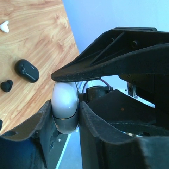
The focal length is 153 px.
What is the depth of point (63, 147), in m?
0.45
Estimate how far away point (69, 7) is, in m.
0.64
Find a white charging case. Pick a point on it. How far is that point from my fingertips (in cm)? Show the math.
Where the fingertips would meet: at (65, 103), depth ≈ 14.9 cm
White charging case: at (65, 102), depth ≈ 12.3 cm
Ahead = object depth - fingertip depth = 12.3 - 14.9 = -2.6 cm
Right of the fingertips ≈ 0.0 cm
Down from the fingertips ≈ -0.4 cm
Distance = √(ahead² + right² + down²) = √((-2.6)² + 0.0² + (-0.4)²) = 2.6 cm
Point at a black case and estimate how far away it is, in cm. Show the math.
Position in the image: (26, 70)
Edge pixels: (16, 62), (38, 79)
Apparent size = √((38 - 16)² + (79 - 62)²) = 28 px
Real size ≈ 6.1 cm
Distance from the camera = focal length · real size / apparent size = 153 · 6.1 / 28 = 33.3 cm
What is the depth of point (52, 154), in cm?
39.5
